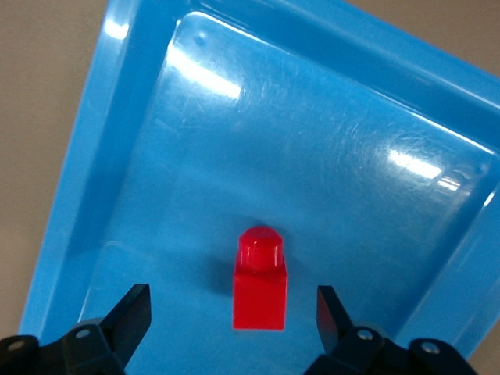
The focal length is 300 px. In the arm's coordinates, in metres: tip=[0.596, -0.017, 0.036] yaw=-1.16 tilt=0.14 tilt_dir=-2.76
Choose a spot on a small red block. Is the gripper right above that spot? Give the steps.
Small red block: pixel (261, 280)
Going straight down, the gripper lands at: (234, 298)
Gap right in the picture ≈ 0.016 m
Gap up in the picture ≈ 0.012 m
Picture right, in the arm's axes = (cos(yaw), sin(yaw)) = (cos(-1.16), sin(-1.16)) = (0.399, -0.917)
Picture up, in the arm's axes = (-sin(yaw), cos(yaw)) = (0.917, 0.399)
Move = gap right * picture right + gap up * picture up = 0.016 * (0.399, -0.917) + 0.012 * (0.917, 0.399) = (0.017, -0.010) m
New position = tip + move = (0.596, -0.017) + (0.017, -0.010) = (0.613, -0.027) m
Distance to move = sqrt(0.017^2 + (-0.010)^2) = 0.01972 m
Lined up (within 0.02 m)? 0.01972 < 0.02, so yes
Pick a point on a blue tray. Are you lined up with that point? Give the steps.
Blue tray: pixel (312, 116)
Going straight down, the gripper lands at: (234, 298)
Gap right in the picture ≈ 0.049 m
Gap up in the picture ≈ 0.099 m
Picture right, in the arm's axes = (cos(yaw), sin(yaw)) = (cos(-1.16), sin(-1.16)) = (0.399, -0.917)
Picture up, in the arm's axes = (-sin(yaw), cos(yaw)) = (0.917, 0.399)
Move = gap right * picture right + gap up * picture up = 0.049 * (0.399, -0.917) + 0.099 * (0.917, 0.399) = (0.110, -0.005) m
New position = tip + move = (0.596, -0.017) + (0.110, -0.005) = (0.706, -0.022) m
Distance to move = sqrt(0.110^2 + (-0.005)^2) = 0.110 m
Lined up (within 0.02 m)? 0.110 >= 0.02, so no
